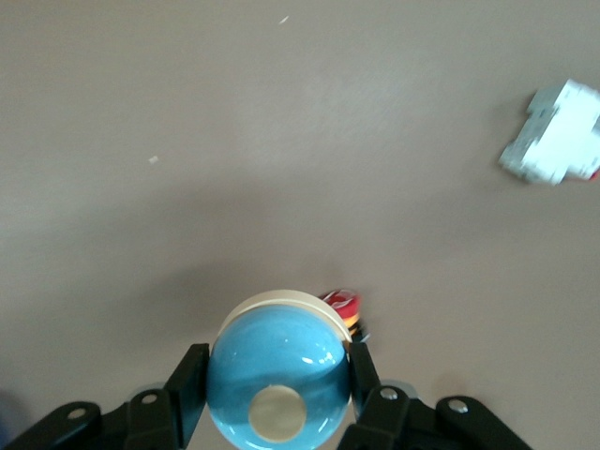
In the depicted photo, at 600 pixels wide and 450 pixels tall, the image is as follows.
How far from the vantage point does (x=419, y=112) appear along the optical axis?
0.33 m

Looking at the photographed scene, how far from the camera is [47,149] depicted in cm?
31.6

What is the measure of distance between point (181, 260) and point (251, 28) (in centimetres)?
21.7

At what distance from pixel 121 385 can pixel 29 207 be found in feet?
0.63

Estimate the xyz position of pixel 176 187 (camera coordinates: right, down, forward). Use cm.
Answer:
(-11.4, -3.6, 33.0)

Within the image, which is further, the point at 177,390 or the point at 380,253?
the point at 380,253

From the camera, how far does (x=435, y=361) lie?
38.0 centimetres

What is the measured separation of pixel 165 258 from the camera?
0.34 meters

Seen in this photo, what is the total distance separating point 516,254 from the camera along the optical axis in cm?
36.4

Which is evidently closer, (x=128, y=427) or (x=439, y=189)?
(x=128, y=427)

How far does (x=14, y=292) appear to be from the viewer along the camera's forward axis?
1.104 feet

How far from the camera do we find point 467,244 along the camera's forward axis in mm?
359

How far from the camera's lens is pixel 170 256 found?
0.34 metres

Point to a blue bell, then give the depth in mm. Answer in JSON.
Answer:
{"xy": [277, 388], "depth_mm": 121}

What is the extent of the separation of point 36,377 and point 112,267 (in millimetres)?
137

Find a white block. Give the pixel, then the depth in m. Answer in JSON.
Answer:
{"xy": [554, 144], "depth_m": 0.312}

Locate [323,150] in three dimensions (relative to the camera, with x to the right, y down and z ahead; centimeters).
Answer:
(2.0, -7.0, 33.4)

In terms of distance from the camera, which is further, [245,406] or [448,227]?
[448,227]

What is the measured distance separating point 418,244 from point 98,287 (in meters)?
0.31
